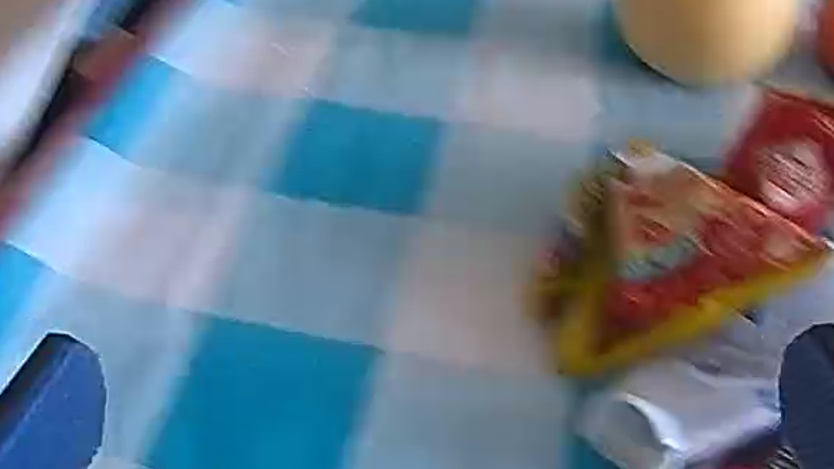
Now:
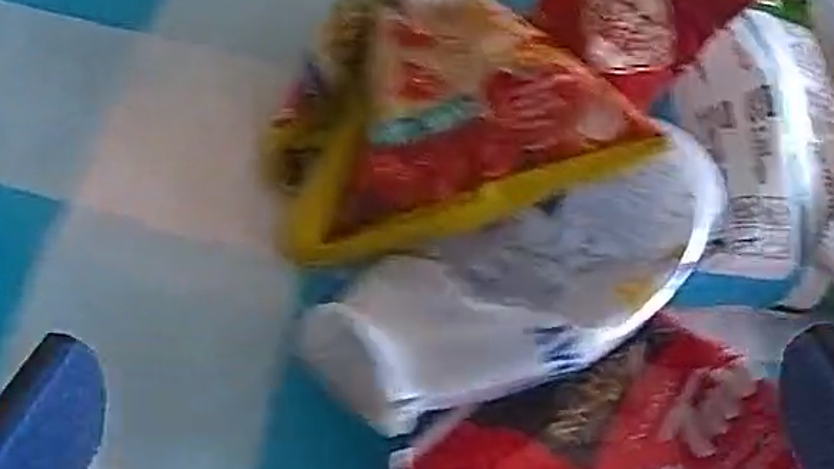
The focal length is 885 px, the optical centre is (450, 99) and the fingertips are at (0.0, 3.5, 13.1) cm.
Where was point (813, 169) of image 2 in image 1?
out of view
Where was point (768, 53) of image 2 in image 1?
out of view
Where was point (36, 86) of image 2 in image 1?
[341, 263]
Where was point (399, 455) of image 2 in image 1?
out of view
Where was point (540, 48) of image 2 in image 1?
[731, 197]
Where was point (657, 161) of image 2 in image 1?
[824, 269]
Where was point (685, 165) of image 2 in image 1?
out of view
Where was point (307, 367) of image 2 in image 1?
[591, 443]
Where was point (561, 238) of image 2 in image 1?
[761, 334]
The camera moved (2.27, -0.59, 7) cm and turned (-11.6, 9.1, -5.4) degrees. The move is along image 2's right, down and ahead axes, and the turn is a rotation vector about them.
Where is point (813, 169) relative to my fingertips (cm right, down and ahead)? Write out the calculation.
In image 1: out of view, so can't triangulate
Estimated depth ≈ 21.6 cm
Right of the camera ≈ 9.4 cm
Down from the camera ≈ 1.8 cm
Offset = (right, down, depth) − fingertips = (9.4, 1.8, 21.6) − (0.0, 3.5, 13.1) = (9.4, -1.7, 8.5) cm
Would the fingertips close on that exact spot? no
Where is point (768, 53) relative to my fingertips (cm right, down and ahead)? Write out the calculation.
In image 1: out of view, so can't triangulate
Estimated depth ≈ 23.3 cm
Right of the camera ≈ 8.8 cm
Down from the camera ≈ -1.3 cm
Offset = (right, down, depth) − fingertips = (8.8, -1.3, 23.3) − (0.0, 3.5, 13.1) = (8.8, -4.8, 10.2) cm
Would the fingertips close on that exact spot? no
